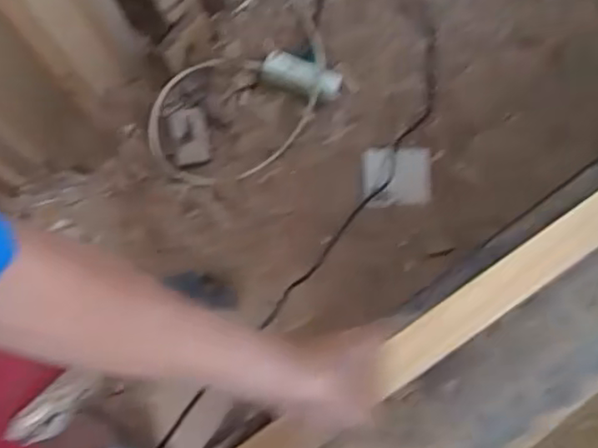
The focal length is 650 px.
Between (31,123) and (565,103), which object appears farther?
(565,103)

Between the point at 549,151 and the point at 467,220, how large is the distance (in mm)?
235

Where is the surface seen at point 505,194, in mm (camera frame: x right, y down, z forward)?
(422, -61, 1318)

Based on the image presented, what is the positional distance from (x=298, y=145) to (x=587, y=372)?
0.825m

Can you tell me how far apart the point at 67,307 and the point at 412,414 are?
1.235ft

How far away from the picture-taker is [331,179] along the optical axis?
1.335 meters

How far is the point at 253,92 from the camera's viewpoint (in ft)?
4.459

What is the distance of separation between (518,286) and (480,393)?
148 mm

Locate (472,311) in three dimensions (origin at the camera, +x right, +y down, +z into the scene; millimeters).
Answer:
(147, 74, 545)

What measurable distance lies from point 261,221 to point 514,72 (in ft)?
2.100

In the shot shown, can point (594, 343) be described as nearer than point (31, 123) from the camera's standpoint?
Yes

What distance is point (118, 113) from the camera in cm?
136.6

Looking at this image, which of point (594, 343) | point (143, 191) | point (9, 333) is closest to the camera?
point (9, 333)

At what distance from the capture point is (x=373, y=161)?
4.382ft

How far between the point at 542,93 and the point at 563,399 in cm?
91.1

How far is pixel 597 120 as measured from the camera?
1332mm

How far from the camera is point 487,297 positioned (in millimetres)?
547

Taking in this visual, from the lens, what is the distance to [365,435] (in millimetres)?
648

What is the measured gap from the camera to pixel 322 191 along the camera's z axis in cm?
133.1

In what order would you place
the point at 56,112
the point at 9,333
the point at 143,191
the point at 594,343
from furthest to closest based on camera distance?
the point at 143,191 → the point at 56,112 → the point at 594,343 → the point at 9,333

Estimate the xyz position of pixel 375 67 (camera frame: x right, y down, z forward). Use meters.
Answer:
(0.165, -0.336, 1.380)

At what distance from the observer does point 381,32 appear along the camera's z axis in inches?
55.00

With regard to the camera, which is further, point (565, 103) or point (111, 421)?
point (565, 103)
